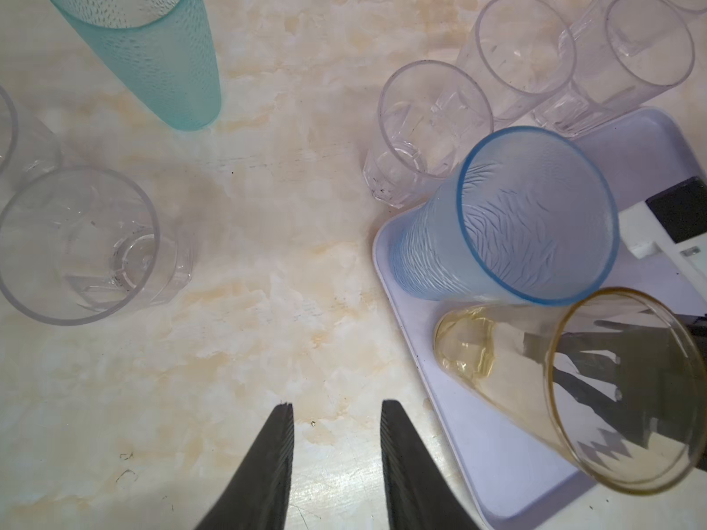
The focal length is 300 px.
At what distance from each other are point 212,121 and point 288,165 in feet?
0.260

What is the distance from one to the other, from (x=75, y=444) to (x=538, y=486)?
37.9 centimetres

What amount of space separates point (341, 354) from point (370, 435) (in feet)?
0.219

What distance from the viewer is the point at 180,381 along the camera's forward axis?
0.233 m

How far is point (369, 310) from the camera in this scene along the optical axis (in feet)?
0.883

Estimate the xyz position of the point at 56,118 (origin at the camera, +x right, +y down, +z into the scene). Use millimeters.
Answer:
(-260, -119, 237)

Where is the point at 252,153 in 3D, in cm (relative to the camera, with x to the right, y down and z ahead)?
(-9.4, -9.8, 26.6)

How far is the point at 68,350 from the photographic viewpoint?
220 millimetres

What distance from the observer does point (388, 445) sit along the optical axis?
3.35 inches

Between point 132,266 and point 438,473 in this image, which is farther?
point 132,266

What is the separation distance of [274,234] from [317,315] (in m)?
0.078

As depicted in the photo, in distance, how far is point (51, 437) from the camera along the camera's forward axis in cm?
21.2

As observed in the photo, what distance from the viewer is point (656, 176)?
1.138 ft

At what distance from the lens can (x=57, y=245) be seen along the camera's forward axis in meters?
0.178

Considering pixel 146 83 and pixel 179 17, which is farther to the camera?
pixel 146 83

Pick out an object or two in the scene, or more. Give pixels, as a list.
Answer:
- teal glass (153, 60)

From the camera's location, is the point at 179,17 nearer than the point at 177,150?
Yes

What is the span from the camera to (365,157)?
28.7cm
